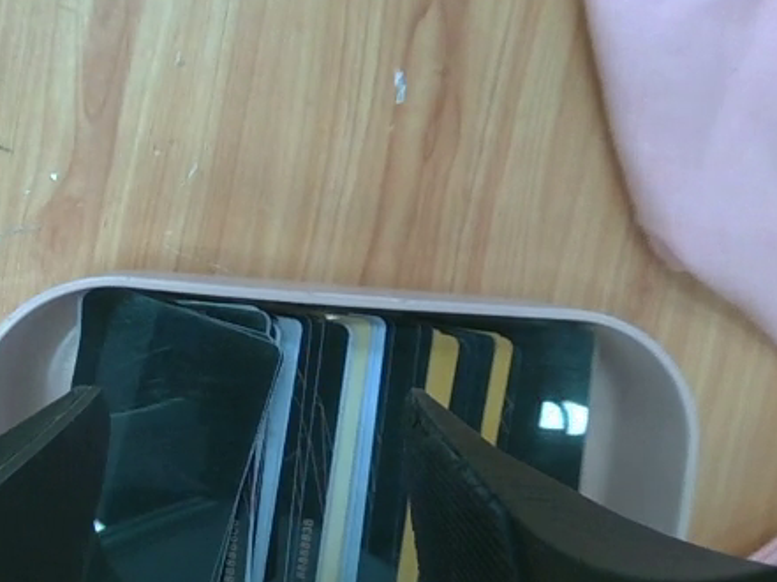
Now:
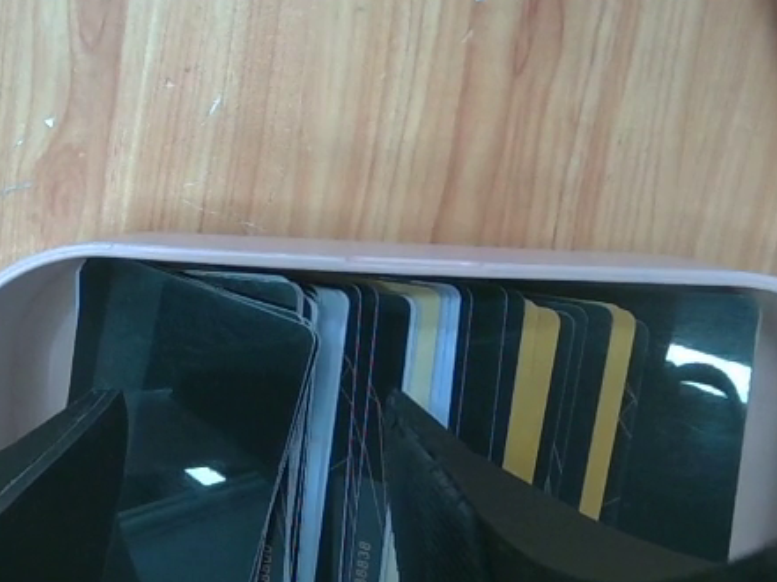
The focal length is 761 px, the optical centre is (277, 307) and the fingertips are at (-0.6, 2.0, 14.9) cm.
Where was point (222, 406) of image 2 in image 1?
[202, 409]
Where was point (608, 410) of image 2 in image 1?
[492, 412]
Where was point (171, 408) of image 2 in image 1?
[160, 412]
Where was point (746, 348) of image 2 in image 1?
[586, 368]
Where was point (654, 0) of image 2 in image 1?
[524, 112]
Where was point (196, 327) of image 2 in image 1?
[184, 344]
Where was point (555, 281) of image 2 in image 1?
[457, 314]
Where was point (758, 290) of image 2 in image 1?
[597, 324]
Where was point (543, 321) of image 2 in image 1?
[446, 346]
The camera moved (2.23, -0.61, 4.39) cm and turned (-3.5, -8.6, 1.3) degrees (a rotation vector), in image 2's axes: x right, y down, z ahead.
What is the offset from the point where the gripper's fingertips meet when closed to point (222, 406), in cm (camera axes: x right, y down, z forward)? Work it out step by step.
Same point in image 1: (202, 409)
Lens distortion: small
With the camera's turn undone = (202, 409) rotated by (3.5, 8.6, -1.3) degrees = (318, 362)
Disparity in x = 318 − 222 = 96 px
Pixels from centre = 318 − 277 = 41 px
Depth = (focal length × move right − pixels from centre × move ahead) / disparity = (761 × 2.23 − 41 × 4.39) / 96 = (1697.03 − 179.99) / 96 = 1517.04 / 96 = 15.8 cm
Right of the camera = (x − centre x) × depth / focal length = (222 − 277) × 15.8 / 761 = -1.1 cm
Down from the camera = (y − centre y) × depth / focal length = (406 − 307) × 15.8 / 761 = 2.1 cm
Offset = (right, down, depth) − fingertips = (-1.1, 2.1, 15.8) − (-0.6, 2.0, 14.9) = (-0.5, 0.1, 0.9) cm
Would the fingertips close on that exact spot? yes
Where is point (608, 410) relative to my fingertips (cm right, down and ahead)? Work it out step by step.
Same point in image 1: (492, 412)
Lens distortion: small
With the camera's turn undone = (492, 412) rotated by (3.5, 8.6, -1.3) degrees = (622, 363)
Disparity in y = 363 − 410 = -47 px
Pixels from centre = 363 − 307 = 56 px
Depth = (focal length × move down − pixels from centre × move ahead) / disparity = (761 × (-0.61) − 56 × 4.39) / (-47) = (-464.21 − 245.84) / (-47) = -710.05 / (-47) = 15.1 cm
Right of the camera = (x − centre x) × depth / focal length = (608 − 277) × 15.1 / 761 = 6.6 cm
Down from the camera = (y − centre y) × depth / focal length = (410 − 307) × 15.1 / 761 = 2.0 cm
Offset = (right, down, depth) − fingertips = (6.6, 2.0, 15.1) − (-0.6, 2.0, 14.9) = (7.2, 0.0, 0.2) cm
Would the fingertips close on that exact spot? no
